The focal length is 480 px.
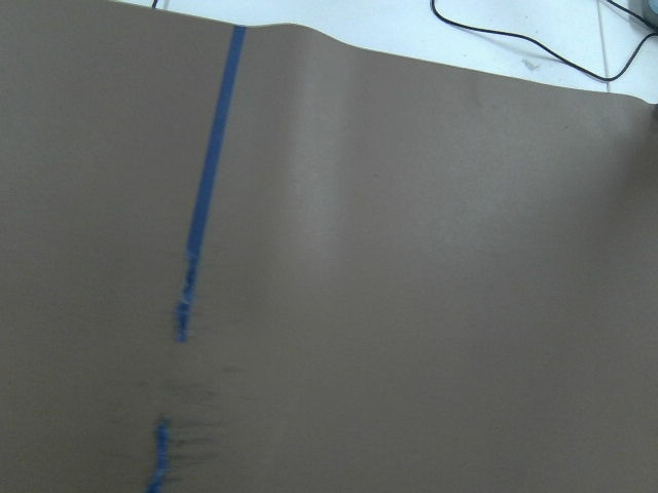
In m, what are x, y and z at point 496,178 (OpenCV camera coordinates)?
(0.129, -0.055, 0.372)

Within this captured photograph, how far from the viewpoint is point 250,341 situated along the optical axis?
0.307 m

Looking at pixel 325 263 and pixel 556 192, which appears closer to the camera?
pixel 325 263

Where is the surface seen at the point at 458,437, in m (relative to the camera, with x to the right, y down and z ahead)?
(0.081, 0.119, 0.303)

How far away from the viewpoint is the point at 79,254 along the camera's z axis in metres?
0.312

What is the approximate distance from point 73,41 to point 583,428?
46.0cm

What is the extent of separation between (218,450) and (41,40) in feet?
1.074

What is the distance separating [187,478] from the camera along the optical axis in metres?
0.276

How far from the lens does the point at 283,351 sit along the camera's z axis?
307 millimetres

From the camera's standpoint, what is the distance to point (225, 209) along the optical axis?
1.100ft

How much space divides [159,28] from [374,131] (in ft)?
0.623

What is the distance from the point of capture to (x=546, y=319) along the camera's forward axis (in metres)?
0.338

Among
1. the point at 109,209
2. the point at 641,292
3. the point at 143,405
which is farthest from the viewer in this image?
the point at 641,292

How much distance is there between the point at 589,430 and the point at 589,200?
0.173m

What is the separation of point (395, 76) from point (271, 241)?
17.7 cm

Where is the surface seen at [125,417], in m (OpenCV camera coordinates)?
(-0.120, 0.100, 0.283)

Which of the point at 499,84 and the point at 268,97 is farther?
the point at 499,84

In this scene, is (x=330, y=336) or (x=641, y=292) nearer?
(x=330, y=336)

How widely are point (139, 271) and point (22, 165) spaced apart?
0.372 ft

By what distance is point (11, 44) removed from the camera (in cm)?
35.7

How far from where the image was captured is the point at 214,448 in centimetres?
28.3

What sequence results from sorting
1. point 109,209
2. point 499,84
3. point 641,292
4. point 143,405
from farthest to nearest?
point 499,84
point 641,292
point 109,209
point 143,405

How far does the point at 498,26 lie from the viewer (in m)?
0.564
